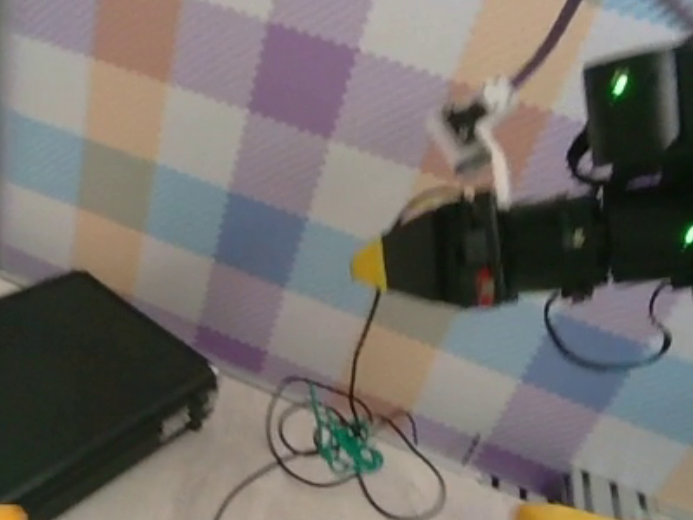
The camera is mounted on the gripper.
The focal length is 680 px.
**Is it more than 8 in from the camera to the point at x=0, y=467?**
Yes.

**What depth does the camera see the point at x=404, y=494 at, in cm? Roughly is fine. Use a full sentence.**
Along the camera's viewing axis, the point at x=404, y=494 is 64 cm out.

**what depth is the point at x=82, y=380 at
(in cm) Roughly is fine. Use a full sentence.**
The depth of the point at x=82, y=380 is 54 cm.

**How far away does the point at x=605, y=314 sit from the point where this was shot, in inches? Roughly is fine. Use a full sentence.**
The point at x=605, y=314 lies at roughly 27 in from the camera.

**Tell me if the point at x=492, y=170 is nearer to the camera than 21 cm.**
No.

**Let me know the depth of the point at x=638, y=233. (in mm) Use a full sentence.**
The distance from the camera to the point at x=638, y=233 is 386 mm.

